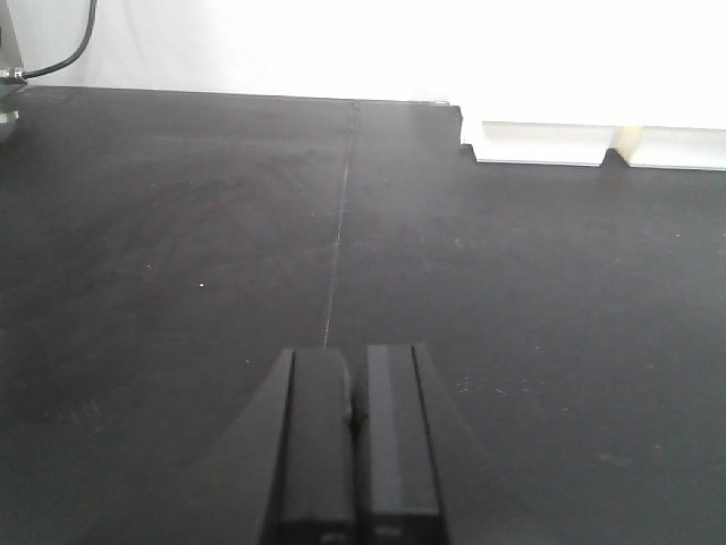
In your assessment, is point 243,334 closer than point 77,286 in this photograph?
Yes

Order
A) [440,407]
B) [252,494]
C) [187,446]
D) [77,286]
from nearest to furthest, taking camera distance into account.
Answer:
[252,494], [440,407], [187,446], [77,286]

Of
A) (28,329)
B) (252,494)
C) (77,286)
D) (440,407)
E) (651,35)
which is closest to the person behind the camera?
(252,494)

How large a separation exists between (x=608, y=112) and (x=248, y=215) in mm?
359

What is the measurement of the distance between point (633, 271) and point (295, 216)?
0.895 feet

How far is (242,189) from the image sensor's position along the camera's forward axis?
1.724 ft

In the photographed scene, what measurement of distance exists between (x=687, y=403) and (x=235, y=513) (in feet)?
1.086

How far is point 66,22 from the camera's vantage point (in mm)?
739

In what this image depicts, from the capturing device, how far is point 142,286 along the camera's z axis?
1.288ft

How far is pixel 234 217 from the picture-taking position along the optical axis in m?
0.478

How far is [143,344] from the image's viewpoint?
0.344 metres

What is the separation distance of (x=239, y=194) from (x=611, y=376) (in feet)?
1.109

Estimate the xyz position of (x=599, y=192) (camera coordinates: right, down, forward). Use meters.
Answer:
(0.239, -0.053, 0.540)

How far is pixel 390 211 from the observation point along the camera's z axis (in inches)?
19.55

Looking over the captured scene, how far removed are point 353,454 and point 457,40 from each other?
0.730 m

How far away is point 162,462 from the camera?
10.77 inches

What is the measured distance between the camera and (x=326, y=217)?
483 millimetres

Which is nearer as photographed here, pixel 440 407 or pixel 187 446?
pixel 440 407

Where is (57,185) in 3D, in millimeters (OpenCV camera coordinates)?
(-272, -57, 520)

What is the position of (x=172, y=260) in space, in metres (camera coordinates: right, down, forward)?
(-0.134, 0.010, 0.421)

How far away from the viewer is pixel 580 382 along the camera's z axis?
32.9 cm

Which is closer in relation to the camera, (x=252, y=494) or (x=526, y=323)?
(x=252, y=494)

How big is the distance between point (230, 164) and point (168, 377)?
0.297 m
